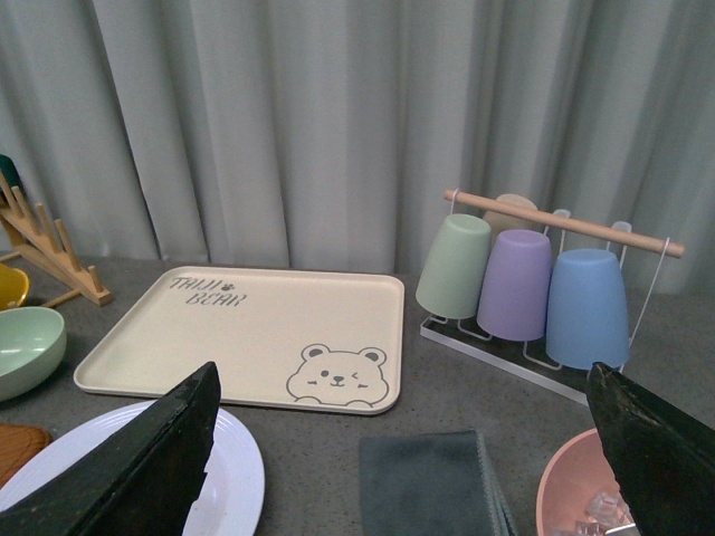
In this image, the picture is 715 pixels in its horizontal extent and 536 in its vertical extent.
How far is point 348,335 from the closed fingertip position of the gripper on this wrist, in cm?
48.4

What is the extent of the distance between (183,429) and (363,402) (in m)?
0.41

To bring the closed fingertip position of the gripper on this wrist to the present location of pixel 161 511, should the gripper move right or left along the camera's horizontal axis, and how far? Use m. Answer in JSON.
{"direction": "left", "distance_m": 0.042}

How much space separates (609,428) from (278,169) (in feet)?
2.05

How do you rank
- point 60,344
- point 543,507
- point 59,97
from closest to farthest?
point 543,507 → point 60,344 → point 59,97

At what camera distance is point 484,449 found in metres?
0.40

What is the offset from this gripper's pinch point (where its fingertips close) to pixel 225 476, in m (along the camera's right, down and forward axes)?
(-0.122, 0.151, 0.278)

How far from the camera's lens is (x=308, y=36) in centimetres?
55.4

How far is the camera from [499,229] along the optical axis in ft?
1.73

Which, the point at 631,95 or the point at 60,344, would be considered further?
the point at 631,95

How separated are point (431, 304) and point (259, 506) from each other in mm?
278

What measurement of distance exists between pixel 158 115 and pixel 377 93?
0.31 meters

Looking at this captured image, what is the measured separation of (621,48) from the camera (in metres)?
0.55

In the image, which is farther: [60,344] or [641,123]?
[641,123]

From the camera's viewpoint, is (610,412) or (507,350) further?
(507,350)

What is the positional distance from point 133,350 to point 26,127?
40.6 cm

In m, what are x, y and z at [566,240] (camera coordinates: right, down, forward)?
(0.234, -0.037, 0.498)

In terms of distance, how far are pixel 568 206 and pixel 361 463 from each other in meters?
0.50

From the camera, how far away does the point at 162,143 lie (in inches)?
25.22

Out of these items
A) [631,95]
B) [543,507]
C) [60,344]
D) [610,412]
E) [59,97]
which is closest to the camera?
[610,412]

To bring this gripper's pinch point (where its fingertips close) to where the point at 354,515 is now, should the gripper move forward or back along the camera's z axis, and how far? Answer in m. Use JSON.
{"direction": "forward", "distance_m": 0.270}

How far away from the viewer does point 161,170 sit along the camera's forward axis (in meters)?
0.66

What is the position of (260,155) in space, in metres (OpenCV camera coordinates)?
(-0.140, -0.170, 0.640)

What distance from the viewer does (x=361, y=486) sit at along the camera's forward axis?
38.9 cm

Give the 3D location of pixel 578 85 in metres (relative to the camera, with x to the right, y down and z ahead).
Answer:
(0.299, -0.256, 0.600)

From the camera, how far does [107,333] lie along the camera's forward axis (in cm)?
59.3

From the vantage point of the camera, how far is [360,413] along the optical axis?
46.0 centimetres
